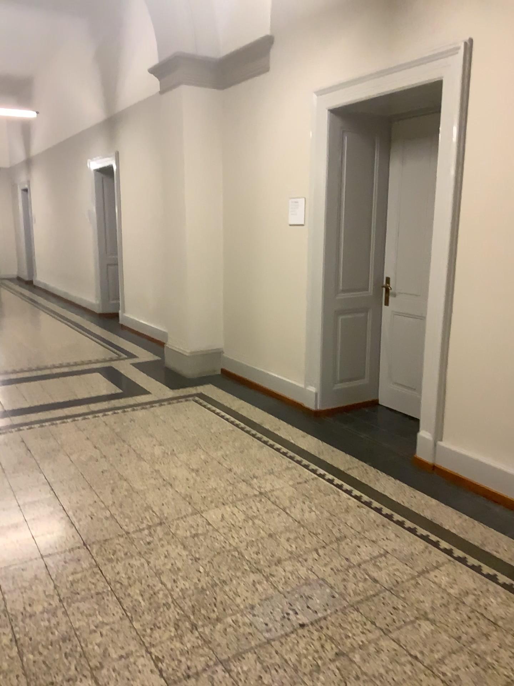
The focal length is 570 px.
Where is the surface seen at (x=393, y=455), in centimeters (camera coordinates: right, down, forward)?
(91, 79, 376)

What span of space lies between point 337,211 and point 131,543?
2866mm

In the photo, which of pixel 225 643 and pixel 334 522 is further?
pixel 334 522

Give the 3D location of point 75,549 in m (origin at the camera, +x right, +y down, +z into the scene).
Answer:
(-0.85, 1.00, 2.66)

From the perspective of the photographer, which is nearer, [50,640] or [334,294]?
[50,640]

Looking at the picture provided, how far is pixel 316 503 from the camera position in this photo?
10.3 ft

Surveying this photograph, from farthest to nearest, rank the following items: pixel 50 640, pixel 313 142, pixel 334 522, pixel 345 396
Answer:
pixel 345 396 → pixel 313 142 → pixel 334 522 → pixel 50 640

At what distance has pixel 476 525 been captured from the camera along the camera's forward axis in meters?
2.91

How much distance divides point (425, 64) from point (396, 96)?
1.45 ft

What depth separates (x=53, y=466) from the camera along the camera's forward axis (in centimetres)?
357

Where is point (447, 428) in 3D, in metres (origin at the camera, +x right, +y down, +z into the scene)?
(1.17, 0.57, 3.50)

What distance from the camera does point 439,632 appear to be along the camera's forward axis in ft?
7.07

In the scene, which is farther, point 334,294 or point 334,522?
point 334,294

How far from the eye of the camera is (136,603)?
230cm

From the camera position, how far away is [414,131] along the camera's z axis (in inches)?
169

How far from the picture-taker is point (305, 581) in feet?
8.05

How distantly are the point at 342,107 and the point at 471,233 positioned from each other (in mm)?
1507

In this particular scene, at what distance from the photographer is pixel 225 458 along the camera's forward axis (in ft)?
12.3

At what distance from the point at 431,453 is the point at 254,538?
54.7 inches

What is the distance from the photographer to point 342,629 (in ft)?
7.13

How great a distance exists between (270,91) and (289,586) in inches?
158

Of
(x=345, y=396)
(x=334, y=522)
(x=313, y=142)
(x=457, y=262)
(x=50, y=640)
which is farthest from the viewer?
(x=345, y=396)

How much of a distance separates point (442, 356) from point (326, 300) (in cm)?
123
